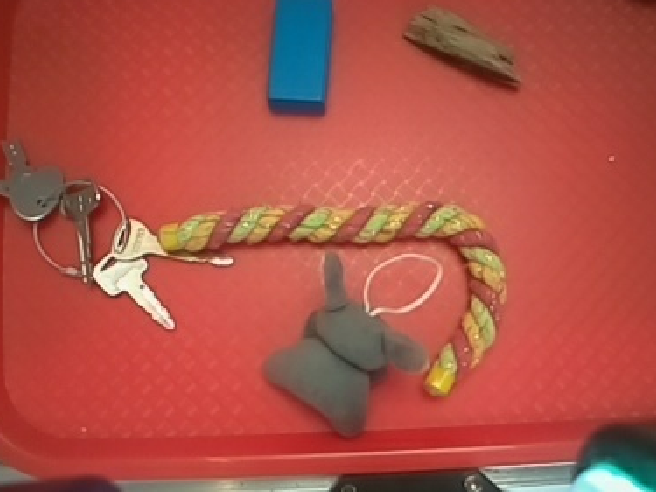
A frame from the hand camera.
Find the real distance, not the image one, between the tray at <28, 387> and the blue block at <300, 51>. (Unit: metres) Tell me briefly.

roughly 0.217 m

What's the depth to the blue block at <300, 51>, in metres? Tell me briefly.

Close to 0.303 m.

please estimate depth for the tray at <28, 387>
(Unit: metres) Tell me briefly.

0.287 m from the camera.

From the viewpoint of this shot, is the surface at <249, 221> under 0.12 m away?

No

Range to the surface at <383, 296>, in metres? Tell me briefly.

Depth: 0.284 m.

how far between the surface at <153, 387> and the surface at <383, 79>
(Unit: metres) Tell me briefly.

Around 0.196 m.

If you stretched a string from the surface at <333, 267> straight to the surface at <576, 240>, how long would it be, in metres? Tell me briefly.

Roughly 0.125 m in a straight line.

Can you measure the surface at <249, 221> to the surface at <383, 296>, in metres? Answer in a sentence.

The distance is about 0.075 m.

